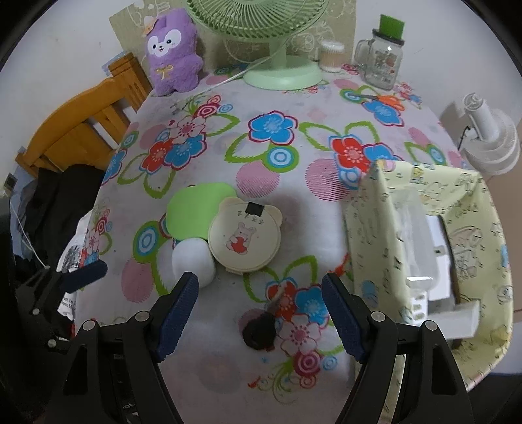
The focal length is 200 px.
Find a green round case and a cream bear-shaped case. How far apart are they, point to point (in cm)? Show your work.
Green round case: pixel (192, 214), depth ~ 22.9 cm
Cream bear-shaped case: pixel (245, 241), depth ~ 20.1 cm
Offset across the image ~ 7.1 cm
Depth offset = 22.9 - 20.1 = 2.8 cm
Distance = sqrt(offset across the image**2 + depth offset**2) = sqrt(7.1**2 + 2.8**2) = 7.6 cm
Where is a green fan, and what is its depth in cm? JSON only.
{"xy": [281, 72], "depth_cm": 32.2}
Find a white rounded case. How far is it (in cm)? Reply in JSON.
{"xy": [192, 261], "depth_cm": 19.6}
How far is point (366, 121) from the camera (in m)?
0.272
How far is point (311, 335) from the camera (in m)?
0.170
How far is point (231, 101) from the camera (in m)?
0.326
